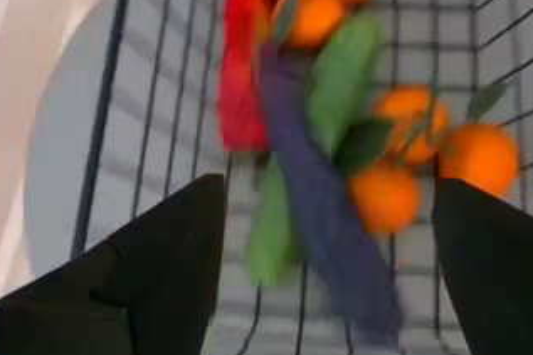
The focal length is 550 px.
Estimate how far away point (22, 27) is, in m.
0.385
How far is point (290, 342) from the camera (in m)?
0.311
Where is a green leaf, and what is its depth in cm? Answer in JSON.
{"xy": [362, 152], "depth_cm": 29.9}
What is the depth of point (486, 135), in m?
0.293
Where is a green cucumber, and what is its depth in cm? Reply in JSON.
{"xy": [342, 71], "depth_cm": 31.3}
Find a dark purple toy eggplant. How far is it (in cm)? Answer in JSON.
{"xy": [338, 244], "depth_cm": 26.9}
